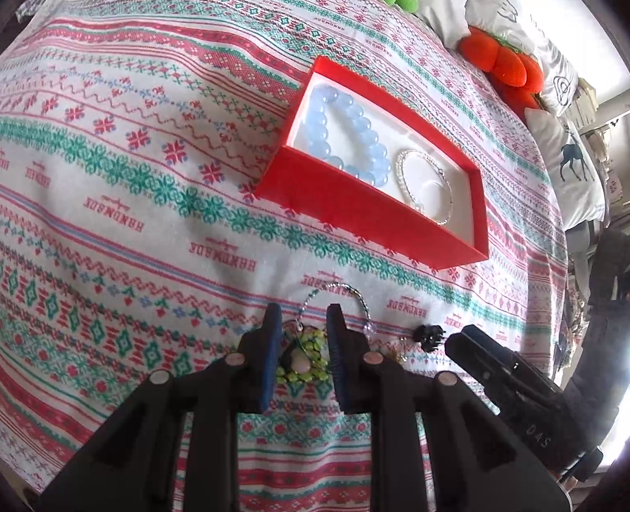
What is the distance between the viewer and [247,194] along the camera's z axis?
0.150m

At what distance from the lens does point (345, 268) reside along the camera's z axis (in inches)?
6.41

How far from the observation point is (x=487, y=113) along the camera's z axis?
0.325 metres

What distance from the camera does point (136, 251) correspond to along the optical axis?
0.351ft

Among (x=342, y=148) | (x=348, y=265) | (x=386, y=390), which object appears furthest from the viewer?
(x=348, y=265)

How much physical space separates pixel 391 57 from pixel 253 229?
0.956 feet

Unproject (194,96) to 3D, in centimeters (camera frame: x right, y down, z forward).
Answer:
(-7.8, -10.5, 12.5)

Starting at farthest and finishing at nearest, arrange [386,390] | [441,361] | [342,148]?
1. [441,361]
2. [342,148]
3. [386,390]

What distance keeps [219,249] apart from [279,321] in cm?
5.6

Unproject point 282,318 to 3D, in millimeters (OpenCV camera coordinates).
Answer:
(-19, 37, 144)

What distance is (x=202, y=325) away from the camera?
0.393 ft

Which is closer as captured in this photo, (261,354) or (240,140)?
(261,354)

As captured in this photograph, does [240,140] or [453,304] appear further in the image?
[453,304]

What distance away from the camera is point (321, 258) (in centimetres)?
15.6

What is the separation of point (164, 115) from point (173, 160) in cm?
3.4

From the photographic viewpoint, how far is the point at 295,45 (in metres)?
0.174

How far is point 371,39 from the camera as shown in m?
0.224

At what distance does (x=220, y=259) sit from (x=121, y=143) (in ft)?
0.315

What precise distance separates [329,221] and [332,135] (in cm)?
5.8

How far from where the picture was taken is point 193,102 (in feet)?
0.410

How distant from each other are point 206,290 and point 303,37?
0.791 feet

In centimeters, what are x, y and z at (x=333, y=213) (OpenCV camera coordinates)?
(1.2, -2.7, 15.7)

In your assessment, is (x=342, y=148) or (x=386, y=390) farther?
(x=342, y=148)
